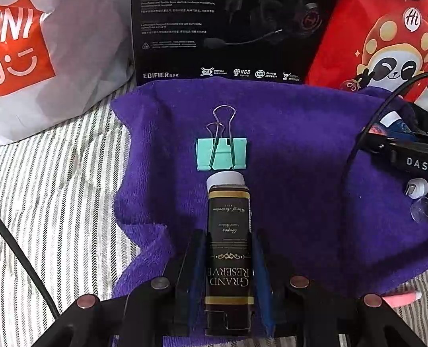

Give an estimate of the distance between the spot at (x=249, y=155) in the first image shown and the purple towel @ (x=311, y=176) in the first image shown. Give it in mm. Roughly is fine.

62 millimeters

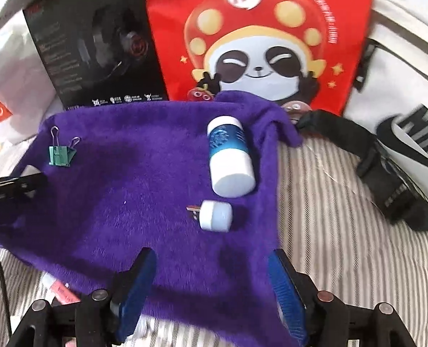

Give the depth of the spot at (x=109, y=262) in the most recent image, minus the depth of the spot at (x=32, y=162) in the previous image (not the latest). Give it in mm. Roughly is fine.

-31 millimeters

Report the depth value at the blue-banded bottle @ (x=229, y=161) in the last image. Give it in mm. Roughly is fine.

178 millimeters

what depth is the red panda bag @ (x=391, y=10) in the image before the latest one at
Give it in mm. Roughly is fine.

172 millimeters

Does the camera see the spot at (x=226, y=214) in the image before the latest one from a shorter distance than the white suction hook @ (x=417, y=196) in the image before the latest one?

yes

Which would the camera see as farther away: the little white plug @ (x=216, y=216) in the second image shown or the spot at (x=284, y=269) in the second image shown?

the little white plug @ (x=216, y=216) in the second image shown

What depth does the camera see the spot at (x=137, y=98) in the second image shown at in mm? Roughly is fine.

298 millimeters

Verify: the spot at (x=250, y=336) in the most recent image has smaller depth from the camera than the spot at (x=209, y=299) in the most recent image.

yes

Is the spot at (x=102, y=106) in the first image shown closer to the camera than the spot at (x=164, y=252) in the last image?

no

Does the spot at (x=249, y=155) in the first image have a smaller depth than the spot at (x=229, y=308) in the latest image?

no

